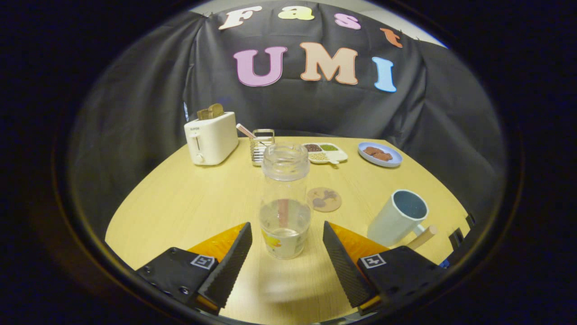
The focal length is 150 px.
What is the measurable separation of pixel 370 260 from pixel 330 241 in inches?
2.15

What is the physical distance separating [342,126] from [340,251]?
86.1 centimetres

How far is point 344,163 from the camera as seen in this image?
0.488m

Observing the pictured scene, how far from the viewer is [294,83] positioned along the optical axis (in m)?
0.684

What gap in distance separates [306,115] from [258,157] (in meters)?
0.499

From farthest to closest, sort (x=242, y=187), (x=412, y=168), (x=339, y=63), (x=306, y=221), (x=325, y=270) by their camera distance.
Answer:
(x=339, y=63) → (x=412, y=168) → (x=242, y=187) → (x=325, y=270) → (x=306, y=221)

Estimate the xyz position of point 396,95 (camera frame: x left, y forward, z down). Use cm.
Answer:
(-70.6, 69.9, -56.6)

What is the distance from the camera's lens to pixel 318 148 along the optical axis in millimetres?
531

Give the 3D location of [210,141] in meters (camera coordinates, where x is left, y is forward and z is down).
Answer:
(0.240, 0.379, -0.089)

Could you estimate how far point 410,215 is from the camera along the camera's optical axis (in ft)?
0.668

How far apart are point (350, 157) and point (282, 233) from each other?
46.7 centimetres

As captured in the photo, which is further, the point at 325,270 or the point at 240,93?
the point at 240,93

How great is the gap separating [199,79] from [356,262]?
3.416 feet

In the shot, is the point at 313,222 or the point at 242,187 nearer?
the point at 313,222

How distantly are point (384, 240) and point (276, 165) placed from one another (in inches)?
9.34

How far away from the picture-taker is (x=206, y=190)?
1.078 feet

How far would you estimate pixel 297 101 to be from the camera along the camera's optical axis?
0.745m

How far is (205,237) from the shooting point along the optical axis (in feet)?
0.683

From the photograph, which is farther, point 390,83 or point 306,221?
point 390,83

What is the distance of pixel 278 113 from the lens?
0.776 m

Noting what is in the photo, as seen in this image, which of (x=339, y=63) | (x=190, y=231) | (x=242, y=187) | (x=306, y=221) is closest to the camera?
(x=306, y=221)

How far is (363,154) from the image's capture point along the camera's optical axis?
0.518 m

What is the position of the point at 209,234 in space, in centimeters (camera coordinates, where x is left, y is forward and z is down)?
(15.3, 21.7, 14.0)
